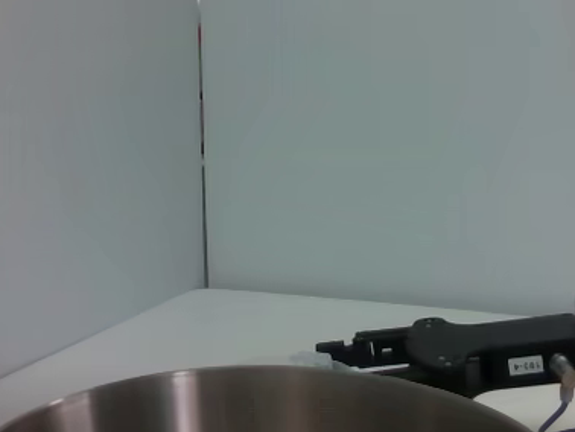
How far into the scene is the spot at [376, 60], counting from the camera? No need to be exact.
The picture puts the spot at [376, 60] at a depth of 93 cm.
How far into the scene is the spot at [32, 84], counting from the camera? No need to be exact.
The picture puts the spot at [32, 84] at a depth of 74 cm.
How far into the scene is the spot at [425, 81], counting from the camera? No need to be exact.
The picture puts the spot at [425, 81] at a depth of 91 cm.
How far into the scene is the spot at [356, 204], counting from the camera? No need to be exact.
The picture puts the spot at [356, 204] at a depth of 96 cm.
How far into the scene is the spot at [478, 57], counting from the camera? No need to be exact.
The picture puts the spot at [478, 57] at a depth of 89 cm.
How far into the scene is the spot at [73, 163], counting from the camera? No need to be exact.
The picture puts the spot at [73, 163] at a depth of 80 cm.
